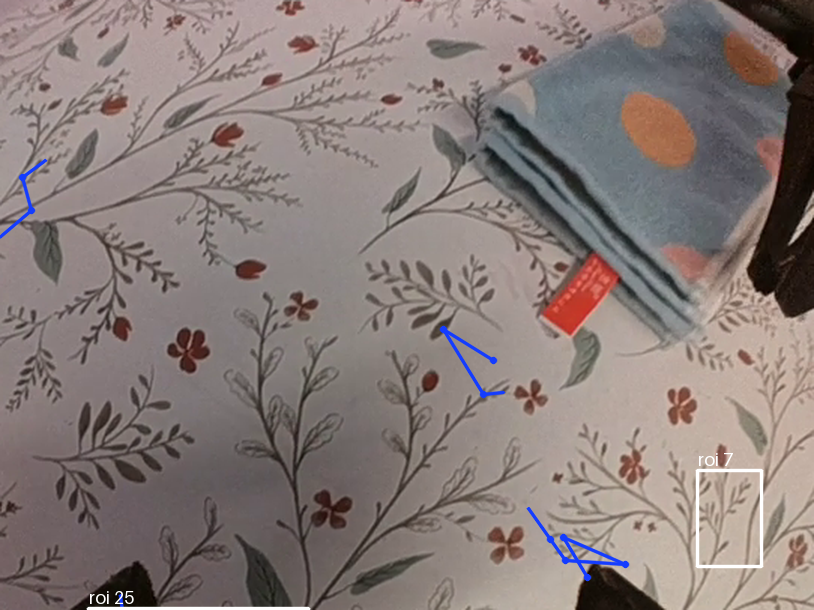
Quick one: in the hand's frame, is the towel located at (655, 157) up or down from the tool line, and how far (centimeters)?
8 cm up.

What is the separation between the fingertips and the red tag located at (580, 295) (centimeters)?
15 cm.

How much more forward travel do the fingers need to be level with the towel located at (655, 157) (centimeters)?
16 cm.

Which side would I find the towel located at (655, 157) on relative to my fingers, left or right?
Right.

